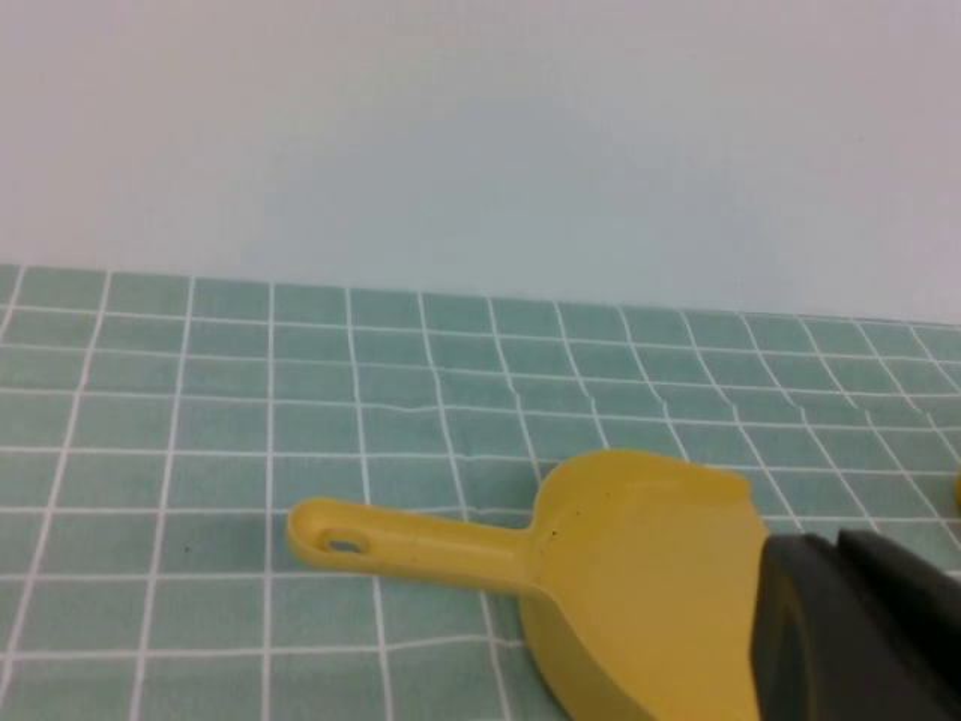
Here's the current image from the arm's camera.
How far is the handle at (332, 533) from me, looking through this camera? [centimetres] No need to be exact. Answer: about 37 cm
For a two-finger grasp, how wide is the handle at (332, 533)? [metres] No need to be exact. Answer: about 0.03 m
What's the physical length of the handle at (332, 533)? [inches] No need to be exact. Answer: about 4 in
